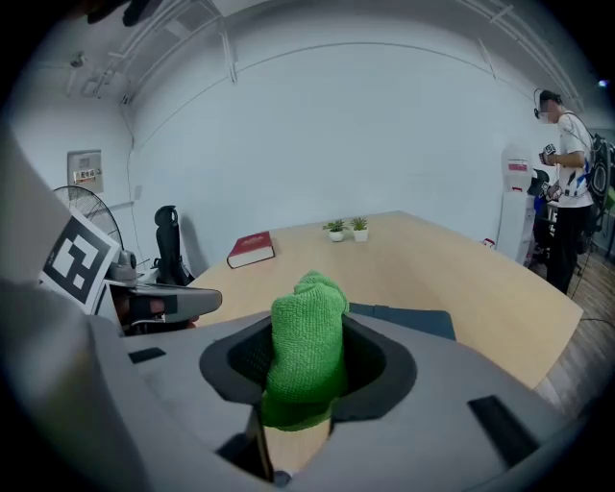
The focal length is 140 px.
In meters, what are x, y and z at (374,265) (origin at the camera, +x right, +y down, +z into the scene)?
(0.169, 0.064, 0.356)

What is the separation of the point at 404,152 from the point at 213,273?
49.83 inches

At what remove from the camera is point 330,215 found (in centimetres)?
100.1

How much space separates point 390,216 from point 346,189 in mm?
337

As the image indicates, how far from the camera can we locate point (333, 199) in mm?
963

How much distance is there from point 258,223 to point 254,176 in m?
0.36

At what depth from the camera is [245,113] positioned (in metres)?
0.85

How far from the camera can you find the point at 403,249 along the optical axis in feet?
1.31

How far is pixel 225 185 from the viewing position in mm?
1059

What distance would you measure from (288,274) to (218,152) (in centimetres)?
121.8

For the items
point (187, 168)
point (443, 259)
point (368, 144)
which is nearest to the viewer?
point (443, 259)

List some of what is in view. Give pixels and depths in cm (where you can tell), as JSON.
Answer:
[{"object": "person", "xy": [566, 183]}, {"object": "cloth", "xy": [308, 351], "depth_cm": 7.4}, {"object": "notebook", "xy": [412, 320], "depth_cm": 16.5}]

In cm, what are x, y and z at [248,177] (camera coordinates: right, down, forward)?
(-46.1, -48.3, 100.8)

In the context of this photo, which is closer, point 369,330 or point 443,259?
point 369,330

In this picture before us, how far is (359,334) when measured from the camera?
7.1 cm

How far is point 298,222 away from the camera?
1053 millimetres

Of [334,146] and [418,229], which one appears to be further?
[334,146]

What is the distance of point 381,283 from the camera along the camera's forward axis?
28.4 cm
